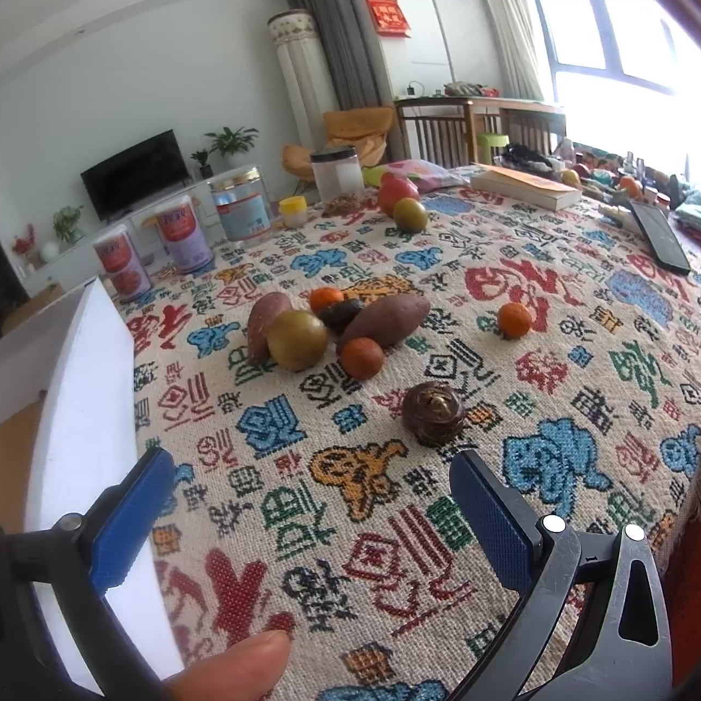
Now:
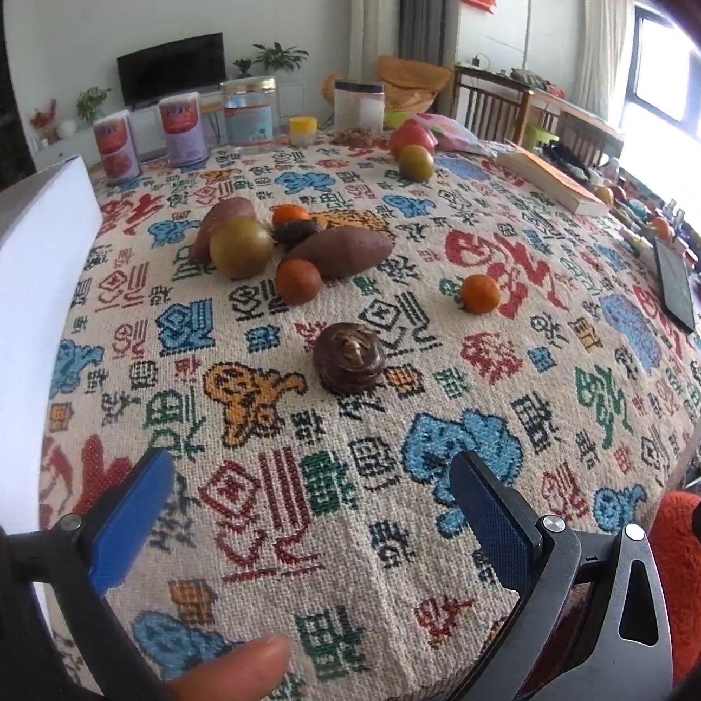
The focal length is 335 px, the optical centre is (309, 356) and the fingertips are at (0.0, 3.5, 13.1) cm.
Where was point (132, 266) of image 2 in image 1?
[187, 379]
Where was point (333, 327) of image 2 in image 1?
[413, 390]
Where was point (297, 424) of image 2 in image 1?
[411, 483]
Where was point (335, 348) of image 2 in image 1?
[423, 408]
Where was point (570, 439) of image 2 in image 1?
[625, 413]
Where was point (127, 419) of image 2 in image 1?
[245, 525]
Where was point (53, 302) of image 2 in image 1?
[117, 428]
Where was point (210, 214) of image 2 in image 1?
[254, 314]
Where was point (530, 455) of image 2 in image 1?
[600, 438]
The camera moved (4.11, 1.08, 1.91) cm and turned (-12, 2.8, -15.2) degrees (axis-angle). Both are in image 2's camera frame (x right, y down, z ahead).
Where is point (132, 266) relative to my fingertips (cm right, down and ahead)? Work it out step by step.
Same point in image 1: (187, 379)
Lens distortion: too large to triangulate
Estimated depth ≈ 27.6 cm
Right of the camera ≈ -16.6 cm
Down from the camera ≈ -8.4 cm
Offset = (right, down, depth) - fingertips = (-16.6, -8.4, 27.6) - (0.0, 3.5, 13.1) = (-16.6, -11.9, 14.5) cm
Between the fingers? no
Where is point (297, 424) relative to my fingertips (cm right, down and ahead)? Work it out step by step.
Same point in image 1: (411, 483)
Lens distortion: too large to triangulate
Estimated depth ≈ 17.8 cm
Right of the camera = (x - centre x) × depth / focal length = (297 - 309) × 17.8 / 335 = -0.6 cm
Down from the camera = (y - centre y) × depth / focal length = (424 - 356) × 17.8 / 335 = 3.6 cm
Offset = (right, down, depth) - fingertips = (-0.6, 3.6, 17.8) - (0.0, 3.5, 13.1) = (-0.6, 0.1, 4.7) cm
Between the fingers? no
